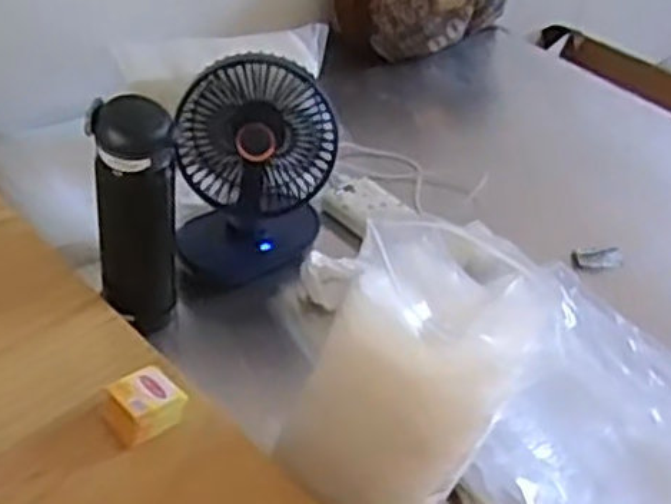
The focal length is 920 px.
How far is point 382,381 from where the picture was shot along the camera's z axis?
0.588 metres

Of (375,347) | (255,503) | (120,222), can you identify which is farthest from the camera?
(120,222)

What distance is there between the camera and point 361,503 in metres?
0.661

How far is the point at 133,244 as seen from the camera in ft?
2.530

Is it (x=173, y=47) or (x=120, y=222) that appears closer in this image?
(x=120, y=222)

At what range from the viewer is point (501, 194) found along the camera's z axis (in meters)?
1.413

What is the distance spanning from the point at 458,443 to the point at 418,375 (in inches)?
2.08

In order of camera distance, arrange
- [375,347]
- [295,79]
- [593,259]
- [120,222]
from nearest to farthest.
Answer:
[375,347]
[120,222]
[295,79]
[593,259]

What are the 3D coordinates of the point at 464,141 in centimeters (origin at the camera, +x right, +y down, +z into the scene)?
(18.9, -16.3, 136.2)

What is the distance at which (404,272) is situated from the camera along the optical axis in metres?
0.597

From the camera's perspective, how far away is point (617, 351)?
857 millimetres

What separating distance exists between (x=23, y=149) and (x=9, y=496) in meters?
0.399

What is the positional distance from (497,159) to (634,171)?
0.684 feet

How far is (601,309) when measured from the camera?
0.907 meters

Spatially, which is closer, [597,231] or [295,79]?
[295,79]

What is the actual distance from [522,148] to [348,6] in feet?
1.202

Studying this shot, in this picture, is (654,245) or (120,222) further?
(654,245)

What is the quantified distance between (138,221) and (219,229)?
6.53 inches

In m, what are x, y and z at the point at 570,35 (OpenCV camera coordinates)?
(0.399, -0.369, 1.579)

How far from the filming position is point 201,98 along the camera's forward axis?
851 millimetres

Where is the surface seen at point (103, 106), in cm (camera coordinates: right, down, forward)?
(-17.8, -11.2, 70.5)

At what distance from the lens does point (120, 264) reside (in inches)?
30.63

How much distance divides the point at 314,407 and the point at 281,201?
0.933 ft
